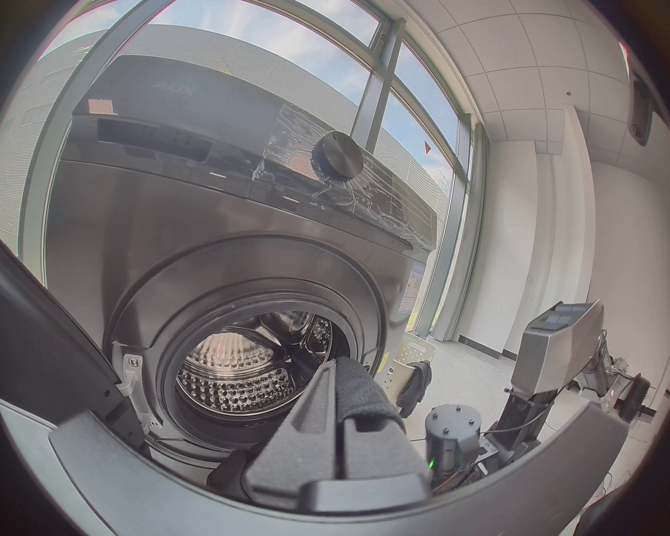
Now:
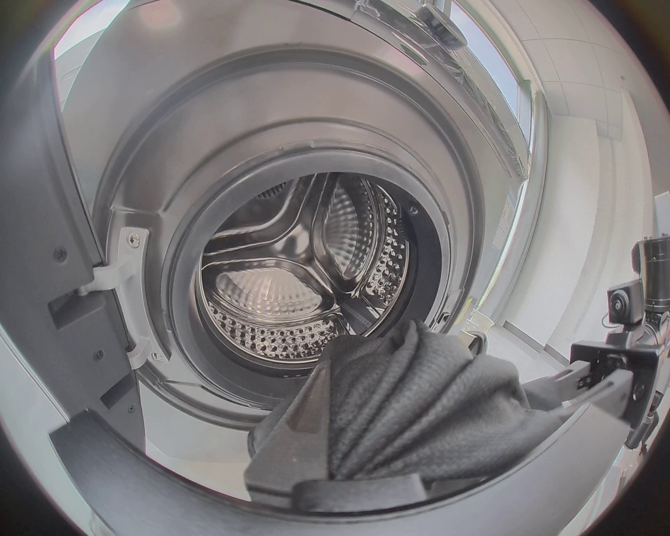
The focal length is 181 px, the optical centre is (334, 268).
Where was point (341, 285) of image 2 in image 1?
[289, 339]
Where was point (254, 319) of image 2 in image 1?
[217, 375]
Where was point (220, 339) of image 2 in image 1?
[194, 406]
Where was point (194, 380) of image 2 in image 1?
[180, 436]
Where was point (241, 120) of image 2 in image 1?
[187, 294]
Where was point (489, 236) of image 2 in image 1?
[395, 306]
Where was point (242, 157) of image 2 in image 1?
[193, 316]
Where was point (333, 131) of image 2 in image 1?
[247, 289]
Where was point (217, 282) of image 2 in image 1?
hidden
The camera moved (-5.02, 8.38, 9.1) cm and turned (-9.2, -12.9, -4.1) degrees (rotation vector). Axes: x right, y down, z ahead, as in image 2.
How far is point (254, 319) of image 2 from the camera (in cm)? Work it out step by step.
Match in image 1: (217, 375)
Lens distortion: too large to triangulate
Estimated depth: about 44.7 cm
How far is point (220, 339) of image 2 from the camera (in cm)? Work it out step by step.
Match in image 1: (194, 406)
Lens distortion: too large to triangulate
Estimated depth: about 20.3 cm
